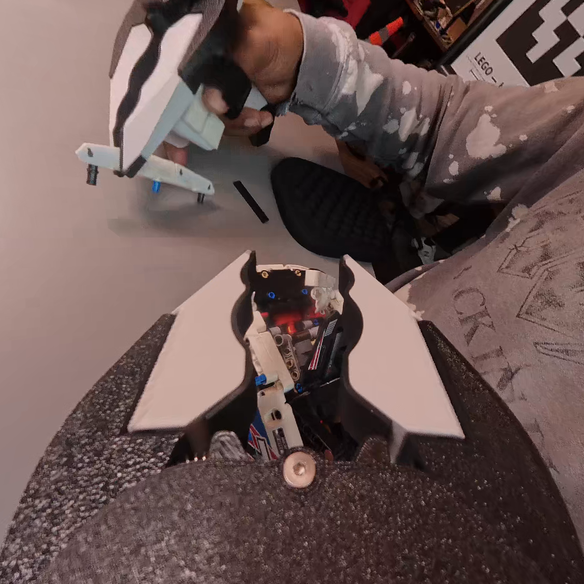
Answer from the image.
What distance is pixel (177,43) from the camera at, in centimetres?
16.8 centimetres

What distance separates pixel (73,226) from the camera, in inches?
7.0 inches

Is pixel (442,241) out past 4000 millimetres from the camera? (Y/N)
N

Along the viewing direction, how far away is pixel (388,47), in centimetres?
246.5 centimetres

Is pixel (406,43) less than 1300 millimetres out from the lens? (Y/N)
N

